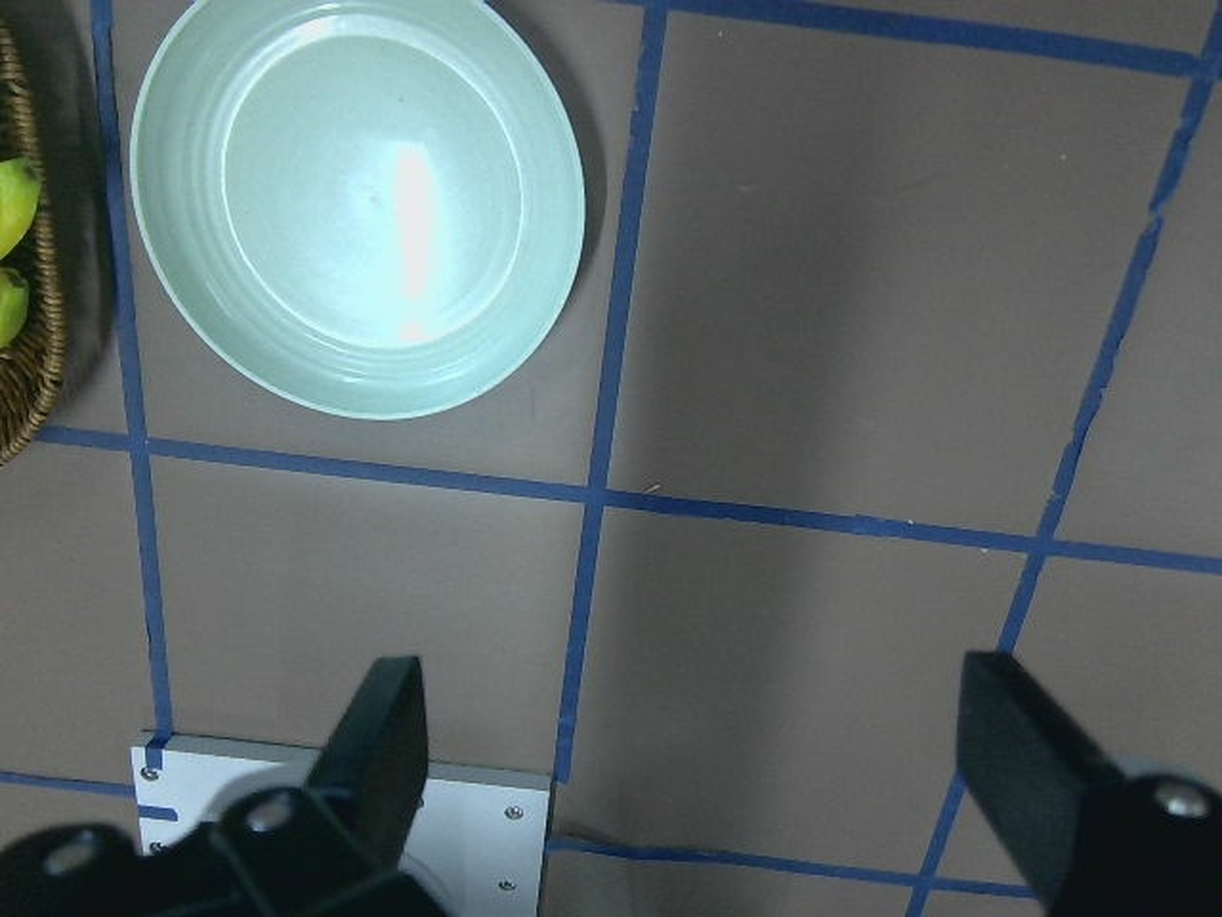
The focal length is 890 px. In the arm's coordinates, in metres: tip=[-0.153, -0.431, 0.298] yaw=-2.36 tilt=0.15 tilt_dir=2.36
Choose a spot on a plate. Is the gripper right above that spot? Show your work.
Plate: at (358, 191)
Spot straight below the gripper: (662, 328)
Error right in the picture: about -0.137 m
Error up in the picture: about 0.066 m
Picture right, in the arm's axes = (cos(yaw), sin(yaw)) = (cos(-2.36), sin(-2.36)) = (-0.710, -0.704)
Picture up, in the arm's axes = (-sin(yaw), cos(yaw)) = (0.704, -0.710)
Move = error right * picture right + error up * picture up = -0.137 * (-0.710, -0.704) + 0.066 * (0.704, -0.710) = (0.144, 0.050) m
Goal = tip + move = (-0.153, -0.431) + (0.144, 0.050) = (-0.009, -0.381) m
Distance to move = sqrt(0.144^2 + 0.050^2) = 0.152 m
Lined up (within 0.02 m)? 0.152 >= 0.02, so no
